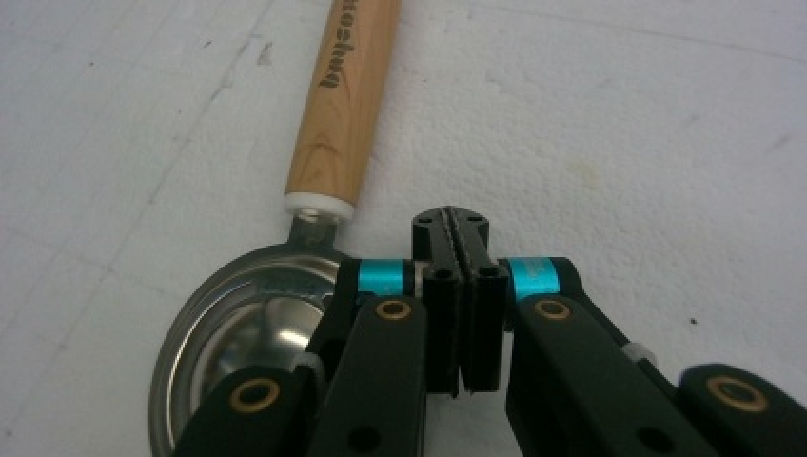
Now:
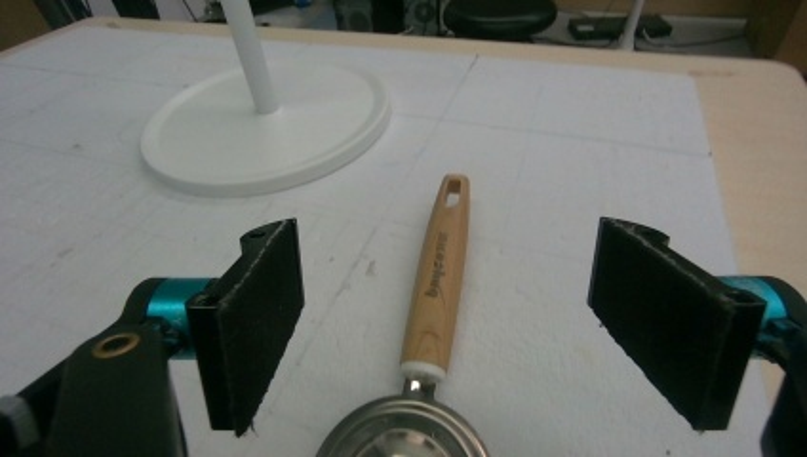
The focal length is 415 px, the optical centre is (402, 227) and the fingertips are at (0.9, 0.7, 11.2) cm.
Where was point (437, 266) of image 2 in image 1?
[341, 36]
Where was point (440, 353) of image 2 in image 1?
[339, 177]
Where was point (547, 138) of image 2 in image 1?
out of view
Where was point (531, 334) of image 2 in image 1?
[502, 145]
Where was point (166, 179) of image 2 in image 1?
out of view
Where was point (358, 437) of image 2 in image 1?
[224, 303]
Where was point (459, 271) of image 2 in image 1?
[383, 44]
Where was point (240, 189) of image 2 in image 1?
out of view
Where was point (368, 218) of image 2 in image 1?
out of view
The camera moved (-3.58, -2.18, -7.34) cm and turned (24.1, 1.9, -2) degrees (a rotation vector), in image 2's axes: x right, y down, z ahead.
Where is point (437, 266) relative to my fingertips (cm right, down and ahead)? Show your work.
In image 1: (341, 36)
Lens distortion: small
Corrected for the turn = (341, 36) rotated by (-24.1, -1.9, 2) degrees = (336, 220)
Disparity in x = 336 - 437 = -101 px
Pixels from centre = 336 - 402 = -66 px
Depth = (focal length * move right - pixels from centre * move ahead) / disparity = (415 * (-3.58) - (-66) * (-7.34)) / (-101) = (-1485.7 - 484.44) / (-101) = -1970.14 / (-101) = 19.5 cm
Right of the camera = (x - centre x) * depth / focal length = (437 - 402) * 19.5 / 415 = 1.6 cm
Down from the camera = (y - centre y) * depth / focal length = (266 - 227) * 19.5 / 415 = 1.8 cm
Offset = (right, down, depth) - fingertips = (1.6, 1.8, 19.5) - (0.9, 0.7, 11.2) = (0.7, 1.1, 8.3) cm
Would the fingertips close on that exact spot? no
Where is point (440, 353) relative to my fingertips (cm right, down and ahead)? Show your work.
In image 1: (339, 177)
Lens distortion: small
Corrected for the turn = (339, 177) rotated by (-24.1, -1.9, 2) degrees = (321, 353)
Disparity in x = 321 - 440 = -119 px
Pixels from centre = 321 - 402 = -81 px
Depth = (focal length * move right - pixels from centre * move ahead) / disparity = (415 * (-3.58) - (-81) * (-7.34)) / (-119) = (-1485.7 - 594.54) / (-119) = -2080.24 / (-119) = 17.5 cm
Right of the camera = (x - centre x) * depth / focal length = (440 - 402) * 17.5 / 415 = 1.6 cm
Down from the camera = (y - centre y) * depth / focal length = (353 - 227) * 17.5 / 415 = 5.3 cm
Offset = (right, down, depth) - fingertips = (1.6, 5.3, 17.5) - (0.9, 0.7, 11.2) = (0.7, 4.6, 6.3) cm
Would the fingertips close on that exact spot? no
